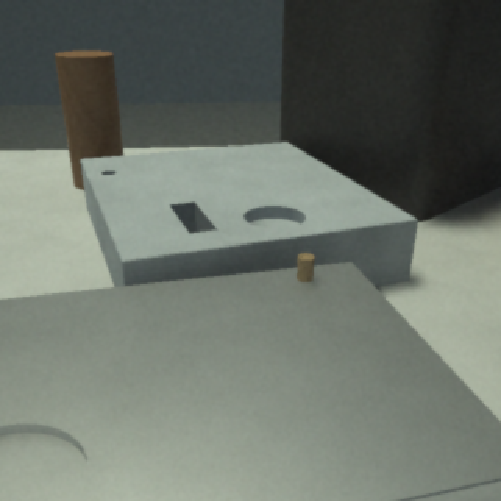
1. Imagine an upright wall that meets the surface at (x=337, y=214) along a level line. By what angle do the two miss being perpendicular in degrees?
0
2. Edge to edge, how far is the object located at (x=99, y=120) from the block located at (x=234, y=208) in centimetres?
3.5
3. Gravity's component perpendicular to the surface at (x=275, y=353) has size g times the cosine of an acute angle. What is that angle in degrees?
0
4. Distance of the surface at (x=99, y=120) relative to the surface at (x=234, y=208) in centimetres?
16.0
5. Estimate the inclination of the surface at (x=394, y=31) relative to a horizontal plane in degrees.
90
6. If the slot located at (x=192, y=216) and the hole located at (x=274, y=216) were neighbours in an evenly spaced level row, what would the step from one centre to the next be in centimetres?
4.0
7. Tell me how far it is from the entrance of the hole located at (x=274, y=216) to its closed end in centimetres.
0.7
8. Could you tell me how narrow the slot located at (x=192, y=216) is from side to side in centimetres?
1.3
